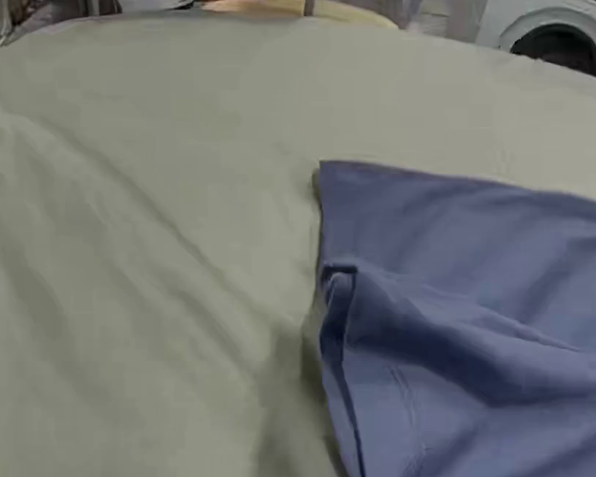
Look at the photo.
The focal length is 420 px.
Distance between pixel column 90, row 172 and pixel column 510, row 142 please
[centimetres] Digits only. 44.1
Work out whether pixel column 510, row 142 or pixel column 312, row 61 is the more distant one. pixel column 312, row 61
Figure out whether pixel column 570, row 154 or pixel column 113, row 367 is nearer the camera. pixel column 113, row 367
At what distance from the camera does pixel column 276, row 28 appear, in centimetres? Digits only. 77.0
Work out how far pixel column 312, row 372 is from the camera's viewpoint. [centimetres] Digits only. 21.0
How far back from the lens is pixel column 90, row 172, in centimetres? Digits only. 34.7
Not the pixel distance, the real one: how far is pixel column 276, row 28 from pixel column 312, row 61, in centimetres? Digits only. 24.2
